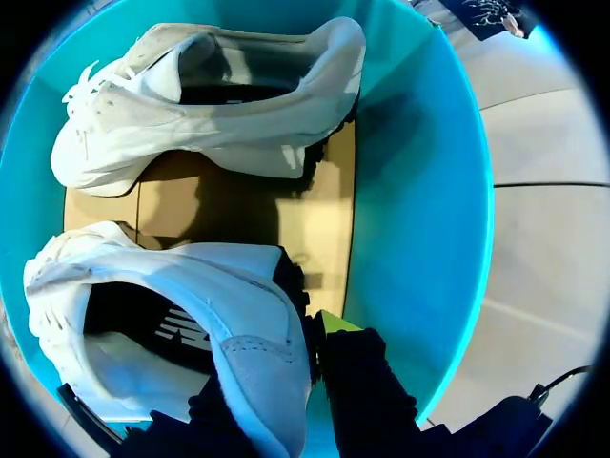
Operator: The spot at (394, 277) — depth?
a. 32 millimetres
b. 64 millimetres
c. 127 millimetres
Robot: c.
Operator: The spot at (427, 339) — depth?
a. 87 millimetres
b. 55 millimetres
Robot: a.
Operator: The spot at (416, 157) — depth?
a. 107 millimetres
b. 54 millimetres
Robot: a.
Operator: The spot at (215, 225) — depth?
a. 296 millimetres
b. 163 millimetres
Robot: b.
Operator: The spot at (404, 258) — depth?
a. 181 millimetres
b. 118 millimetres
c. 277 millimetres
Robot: b.
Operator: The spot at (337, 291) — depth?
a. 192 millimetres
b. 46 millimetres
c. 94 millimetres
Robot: a.
